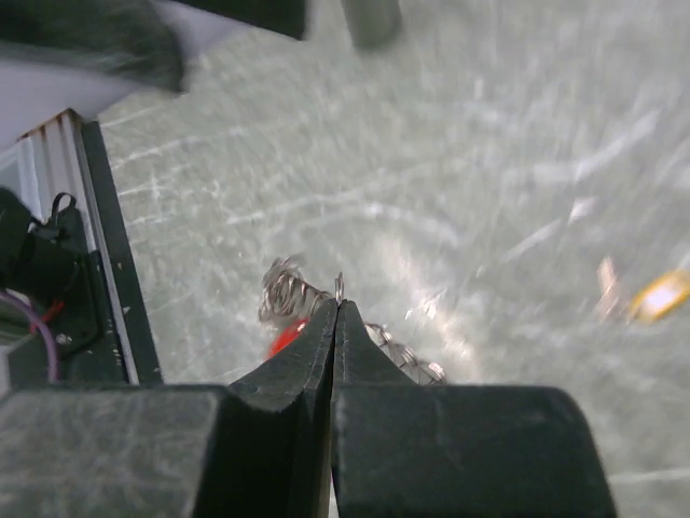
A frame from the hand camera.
front-most of pixel [555, 84], pixel [397, 46]: pixel [555, 84]
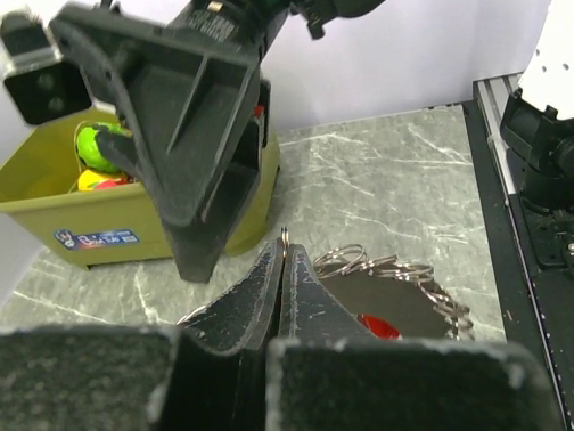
front-most of pixel [538, 222], pixel [312, 323]: pixel [312, 323]
